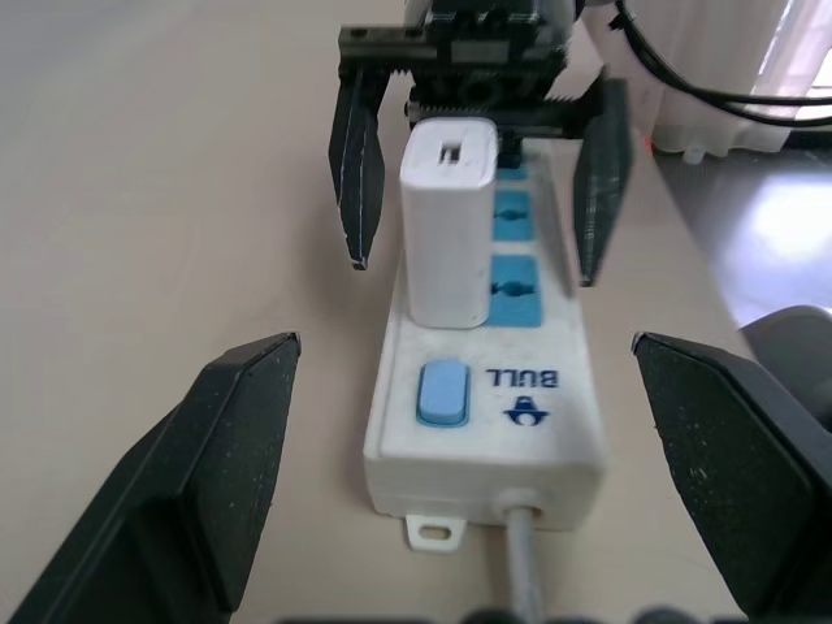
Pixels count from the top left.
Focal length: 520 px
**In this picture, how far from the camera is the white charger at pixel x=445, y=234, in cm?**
11.9 cm

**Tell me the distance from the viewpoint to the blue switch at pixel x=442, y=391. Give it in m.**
0.124 m

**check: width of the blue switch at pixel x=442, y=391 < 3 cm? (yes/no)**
yes

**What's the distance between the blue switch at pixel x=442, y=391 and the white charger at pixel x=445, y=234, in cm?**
3.8 cm

